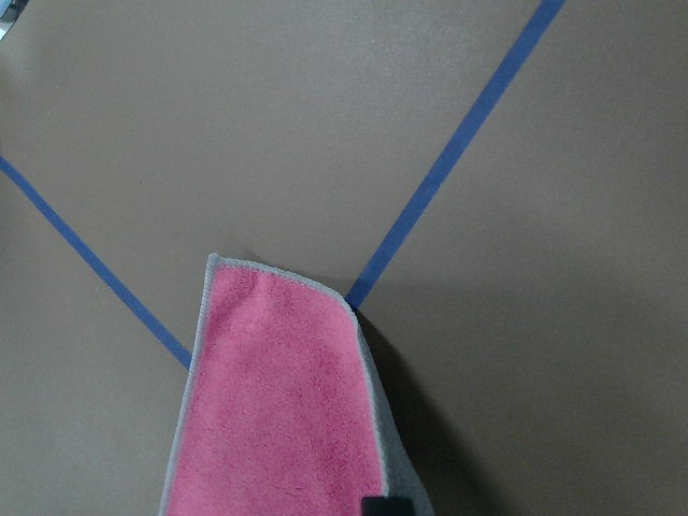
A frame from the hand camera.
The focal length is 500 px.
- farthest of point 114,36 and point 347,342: point 114,36
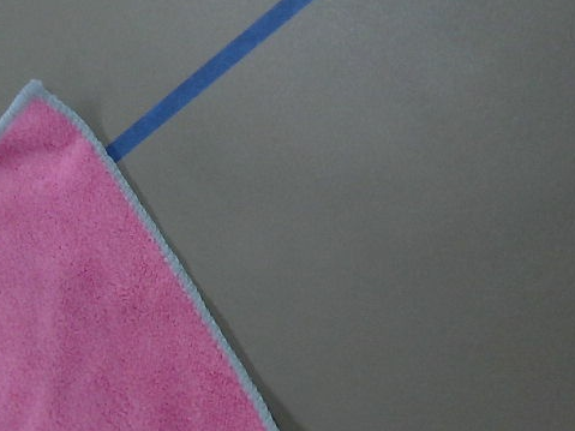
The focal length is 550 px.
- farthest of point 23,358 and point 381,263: point 23,358
